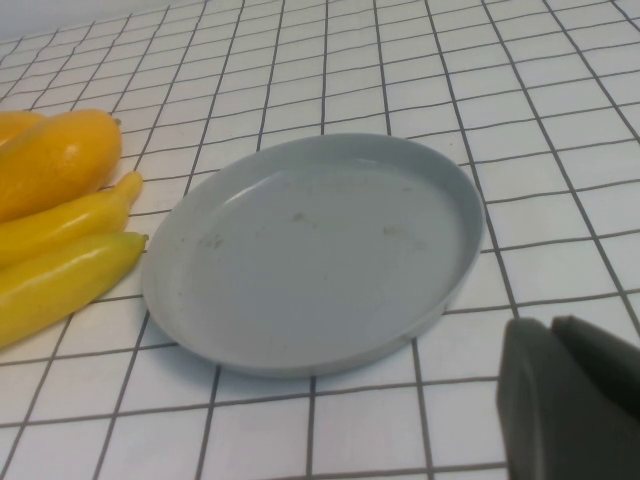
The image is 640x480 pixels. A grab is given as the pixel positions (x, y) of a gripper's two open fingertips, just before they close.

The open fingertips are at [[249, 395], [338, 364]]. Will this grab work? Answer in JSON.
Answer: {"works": false, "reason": "finger_hits_object"}

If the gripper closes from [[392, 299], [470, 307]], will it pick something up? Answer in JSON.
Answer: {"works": false, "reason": "off_balance"}

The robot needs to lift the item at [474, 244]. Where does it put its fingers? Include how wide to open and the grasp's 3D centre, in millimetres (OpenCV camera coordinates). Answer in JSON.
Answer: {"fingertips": [[421, 281], [498, 294]], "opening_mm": 39, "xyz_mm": [72, 18, 312]}

